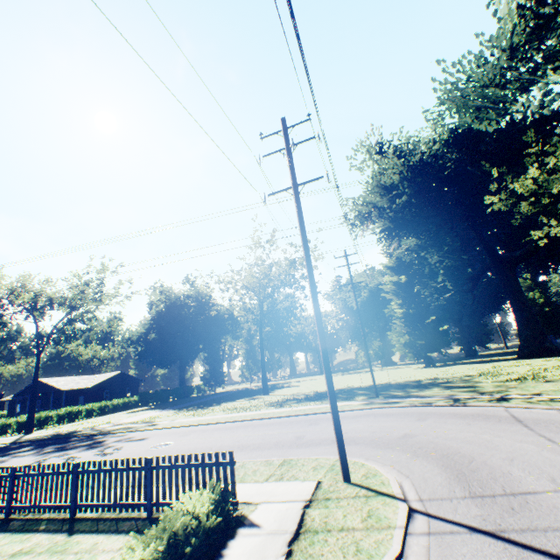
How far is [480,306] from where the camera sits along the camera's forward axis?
192ft

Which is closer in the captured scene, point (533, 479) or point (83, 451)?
point (533, 479)

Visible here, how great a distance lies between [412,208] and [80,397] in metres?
59.9

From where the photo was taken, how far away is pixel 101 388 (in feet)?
160

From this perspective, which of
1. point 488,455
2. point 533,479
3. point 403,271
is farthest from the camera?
point 403,271

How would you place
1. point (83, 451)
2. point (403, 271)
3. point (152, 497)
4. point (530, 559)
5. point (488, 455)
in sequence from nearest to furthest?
1. point (530, 559)
2. point (152, 497)
3. point (488, 455)
4. point (83, 451)
5. point (403, 271)

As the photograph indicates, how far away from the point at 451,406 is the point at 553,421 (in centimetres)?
499

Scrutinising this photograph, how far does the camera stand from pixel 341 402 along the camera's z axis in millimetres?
20812

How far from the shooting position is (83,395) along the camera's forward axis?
47.8 metres

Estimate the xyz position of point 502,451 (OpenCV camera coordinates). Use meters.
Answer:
(6.25, 4.80, 7.86)

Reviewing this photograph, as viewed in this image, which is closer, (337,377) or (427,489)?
(427,489)

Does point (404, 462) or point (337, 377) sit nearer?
point (404, 462)

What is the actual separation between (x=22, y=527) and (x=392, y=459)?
33.7 feet

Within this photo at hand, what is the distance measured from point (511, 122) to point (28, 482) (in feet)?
153

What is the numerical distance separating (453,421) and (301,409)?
10467 millimetres

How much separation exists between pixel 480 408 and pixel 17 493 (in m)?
18.1

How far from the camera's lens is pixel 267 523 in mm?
5680

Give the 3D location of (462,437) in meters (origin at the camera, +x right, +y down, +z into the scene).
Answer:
(6.19, 5.33, 9.50)

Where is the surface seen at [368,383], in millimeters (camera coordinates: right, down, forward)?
(10487, 12243, 33062)

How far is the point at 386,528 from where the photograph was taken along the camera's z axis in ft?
16.3

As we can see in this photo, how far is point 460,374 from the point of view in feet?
96.5

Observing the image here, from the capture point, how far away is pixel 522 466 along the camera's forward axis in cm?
675

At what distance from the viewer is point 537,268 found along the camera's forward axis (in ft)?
135
